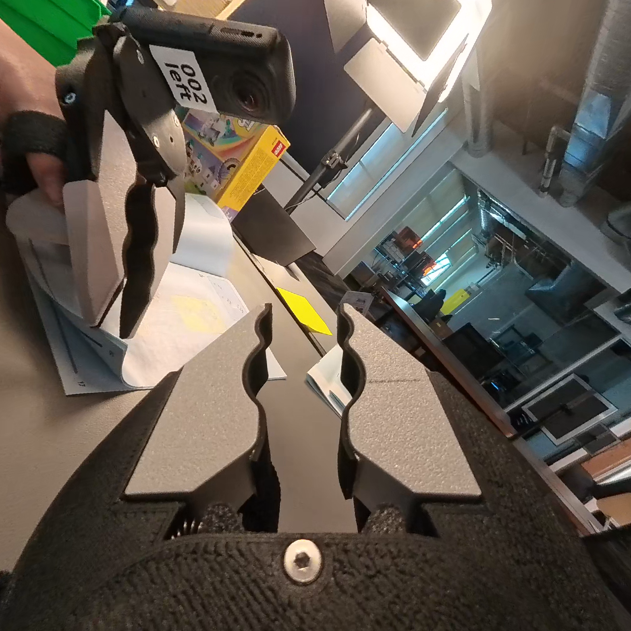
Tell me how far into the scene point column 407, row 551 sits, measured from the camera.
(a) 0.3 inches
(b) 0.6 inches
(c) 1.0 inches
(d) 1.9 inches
(d) 1.9 inches
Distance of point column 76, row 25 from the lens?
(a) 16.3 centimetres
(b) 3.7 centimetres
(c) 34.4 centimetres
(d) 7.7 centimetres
(c) 34.4 centimetres
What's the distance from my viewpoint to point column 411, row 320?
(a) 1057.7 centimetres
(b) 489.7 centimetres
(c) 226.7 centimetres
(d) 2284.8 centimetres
(c) 226.7 centimetres
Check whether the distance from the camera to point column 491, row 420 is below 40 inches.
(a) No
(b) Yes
(a) No
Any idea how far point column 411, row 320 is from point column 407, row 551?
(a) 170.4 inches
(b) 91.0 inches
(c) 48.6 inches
(b) 91.0 inches
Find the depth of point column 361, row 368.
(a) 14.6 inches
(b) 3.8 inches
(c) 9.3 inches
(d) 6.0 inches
(b) 3.8 inches
